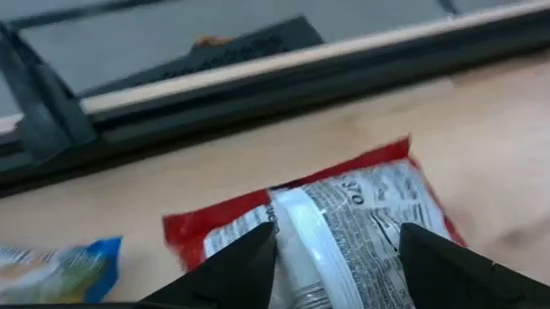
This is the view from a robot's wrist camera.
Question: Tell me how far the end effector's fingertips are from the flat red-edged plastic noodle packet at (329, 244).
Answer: My estimate: 0.6 centimetres.

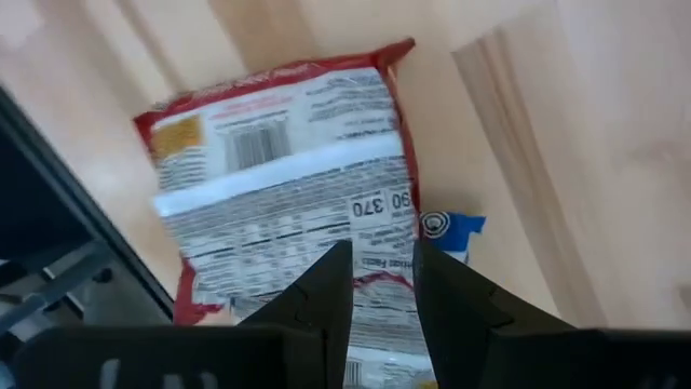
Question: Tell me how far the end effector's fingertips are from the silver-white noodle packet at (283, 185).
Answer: My estimate: 4.1 centimetres.

